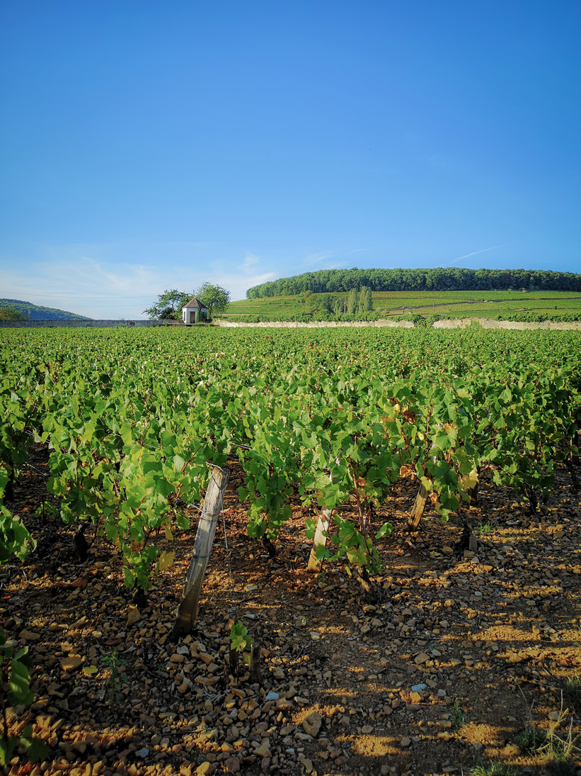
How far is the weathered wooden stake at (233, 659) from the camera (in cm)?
292.2
